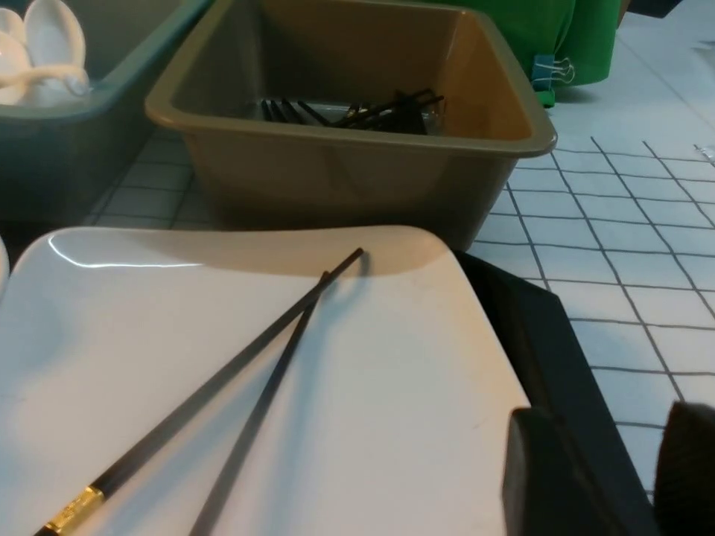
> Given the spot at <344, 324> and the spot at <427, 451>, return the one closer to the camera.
The spot at <427, 451>
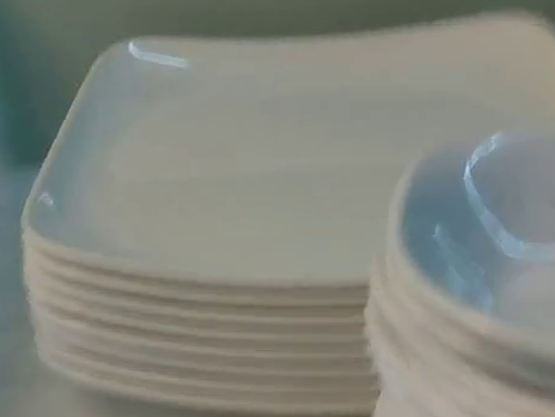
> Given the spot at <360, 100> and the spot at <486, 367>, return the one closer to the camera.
The spot at <486, 367>
